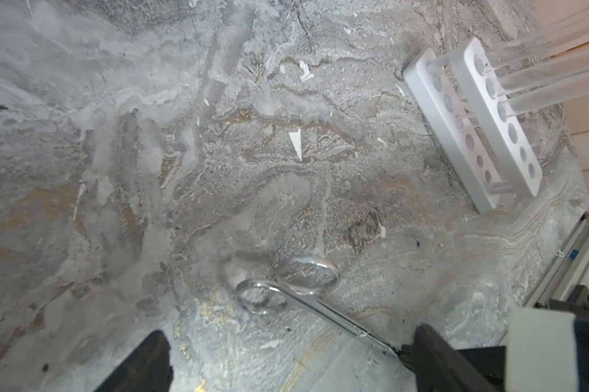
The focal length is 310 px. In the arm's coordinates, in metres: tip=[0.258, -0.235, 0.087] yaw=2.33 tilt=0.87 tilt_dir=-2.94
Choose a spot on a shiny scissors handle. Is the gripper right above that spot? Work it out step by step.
Shiny scissors handle: at (297, 293)
Spot straight below the gripper: (205, 308)
Offset right in the picture ≈ 0.055 m
Offset up in the picture ≈ 0.003 m
Picture right, in the arm's axes = (cos(yaw), sin(yaw)) = (cos(2.33), sin(2.33)) = (-0.688, 0.725)
Picture up, in the arm's axes = (-sin(yaw), cos(yaw)) = (-0.725, -0.688)
Move = offset right · picture right + offset up · picture up = 0.055 · (-0.688, 0.725) + 0.003 · (-0.725, -0.688) = (-0.040, 0.038) m
New position = tip + move = (0.258, -0.235) + (-0.040, 0.038) = (0.218, -0.197) m
Length of the move = √((-0.040)² + 0.038²) = 0.055 m
Lined up (within 0.02 m)? 0.055 ≥ 0.02, so no
